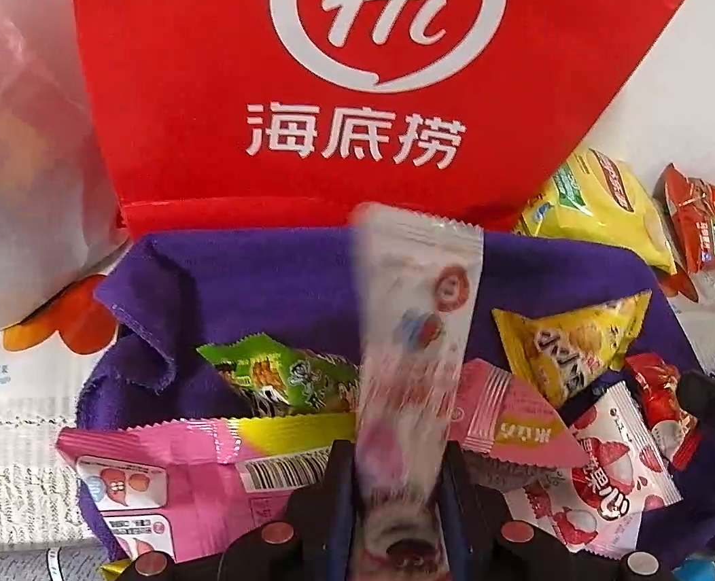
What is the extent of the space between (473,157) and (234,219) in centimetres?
11.9

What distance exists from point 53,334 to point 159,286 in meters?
0.079

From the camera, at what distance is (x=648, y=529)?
167 millimetres

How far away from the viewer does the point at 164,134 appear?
153 mm

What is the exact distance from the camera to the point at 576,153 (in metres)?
0.290

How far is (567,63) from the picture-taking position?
0.142 m

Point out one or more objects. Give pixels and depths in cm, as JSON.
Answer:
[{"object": "lychee-print packet", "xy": [614, 487], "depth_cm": 14.3}, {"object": "green packet", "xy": [287, 378], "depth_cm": 13.1}, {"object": "long pink-and-white snack stick", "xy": [416, 351], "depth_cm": 9.8}, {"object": "red paper bag", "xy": [403, 45], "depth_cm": 13.8}]

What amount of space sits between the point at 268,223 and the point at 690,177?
1.598 feet

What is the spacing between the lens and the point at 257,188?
0.189m

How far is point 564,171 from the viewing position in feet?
0.877

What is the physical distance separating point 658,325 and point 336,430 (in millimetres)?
239

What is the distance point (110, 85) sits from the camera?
126mm

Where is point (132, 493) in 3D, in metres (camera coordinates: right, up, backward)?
(-0.062, -0.051, -0.090)

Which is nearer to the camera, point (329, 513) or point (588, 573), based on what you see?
point (588, 573)

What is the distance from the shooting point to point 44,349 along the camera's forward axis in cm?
17.8

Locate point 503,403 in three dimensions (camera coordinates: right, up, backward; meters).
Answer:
(0.055, -0.042, -0.146)

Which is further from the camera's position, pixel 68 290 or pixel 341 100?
pixel 68 290

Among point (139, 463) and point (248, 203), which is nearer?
point (139, 463)
